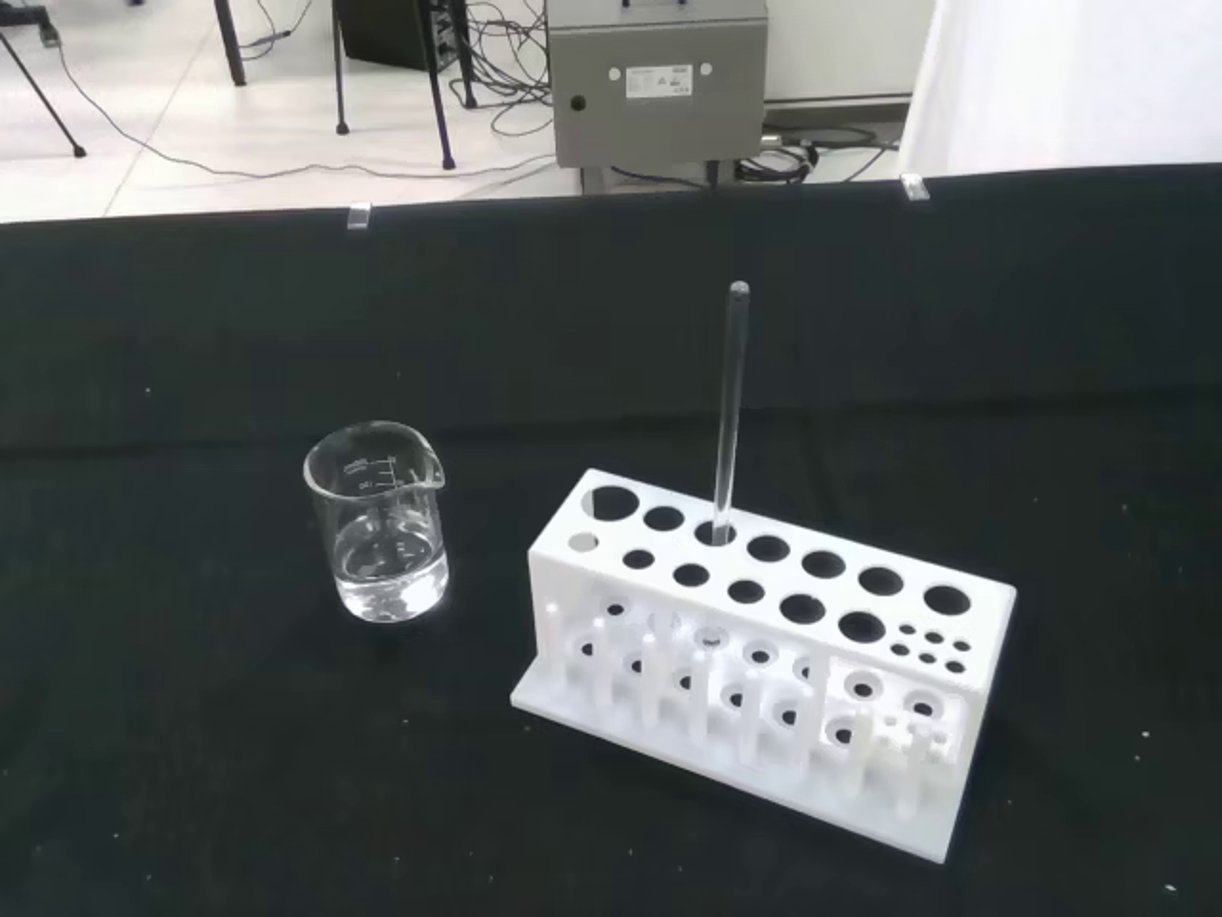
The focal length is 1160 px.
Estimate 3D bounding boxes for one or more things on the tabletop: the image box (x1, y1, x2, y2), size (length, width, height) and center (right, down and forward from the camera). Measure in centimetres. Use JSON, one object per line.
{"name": "white test tube rack", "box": [512, 470, 1016, 862], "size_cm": [22.5, 10.1, 9.0], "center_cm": [7.1, 9.7, 58.8]}
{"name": "clear glass beaker", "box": [304, 420, 449, 623], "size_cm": [7.1, 6.7, 9.7], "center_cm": [-12.8, 3.7, 66.2]}

